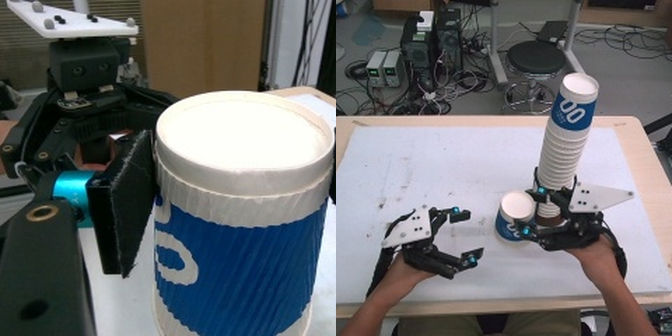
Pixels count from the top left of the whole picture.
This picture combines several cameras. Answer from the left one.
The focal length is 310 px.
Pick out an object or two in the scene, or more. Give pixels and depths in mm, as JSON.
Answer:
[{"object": "cup", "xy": [239, 231], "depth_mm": 80}]

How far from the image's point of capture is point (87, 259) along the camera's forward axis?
0.321 metres

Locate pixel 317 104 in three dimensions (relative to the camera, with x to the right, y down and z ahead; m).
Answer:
(0.312, -0.135, 0.598)

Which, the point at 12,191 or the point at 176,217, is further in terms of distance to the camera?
the point at 12,191

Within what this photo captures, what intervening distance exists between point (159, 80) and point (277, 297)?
6.471 feet

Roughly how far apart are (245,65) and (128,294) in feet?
6.415

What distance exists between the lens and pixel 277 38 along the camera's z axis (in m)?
1.863

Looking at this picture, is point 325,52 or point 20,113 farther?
point 20,113

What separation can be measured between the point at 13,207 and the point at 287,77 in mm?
1780

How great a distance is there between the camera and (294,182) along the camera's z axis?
7.6 cm

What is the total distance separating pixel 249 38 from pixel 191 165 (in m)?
2.055

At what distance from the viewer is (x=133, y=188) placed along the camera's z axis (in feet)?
0.279

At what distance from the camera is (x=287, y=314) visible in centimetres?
9.4

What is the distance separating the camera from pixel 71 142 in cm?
21.1

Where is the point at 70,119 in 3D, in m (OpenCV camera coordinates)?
(-0.066, -0.033, 0.224)

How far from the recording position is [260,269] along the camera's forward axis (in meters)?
0.084

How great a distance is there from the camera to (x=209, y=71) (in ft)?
6.450

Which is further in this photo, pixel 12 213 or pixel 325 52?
pixel 12 213
